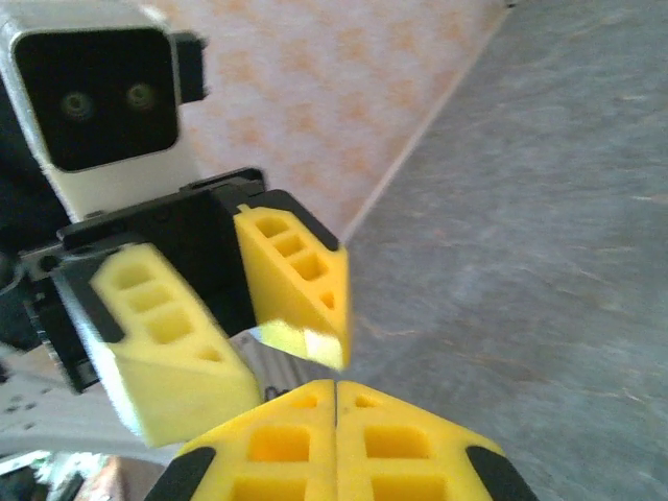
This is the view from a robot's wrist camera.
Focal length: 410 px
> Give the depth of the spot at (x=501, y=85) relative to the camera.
0.569 m
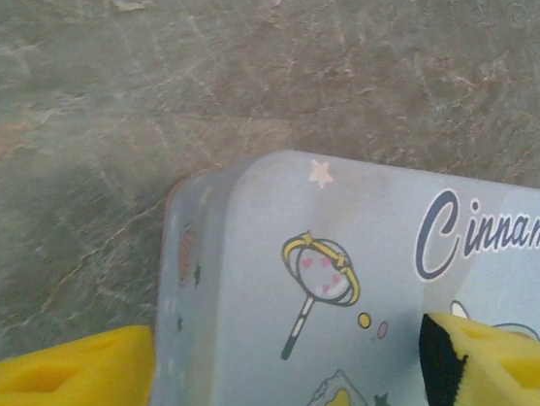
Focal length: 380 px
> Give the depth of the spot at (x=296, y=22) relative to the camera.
0.162 m
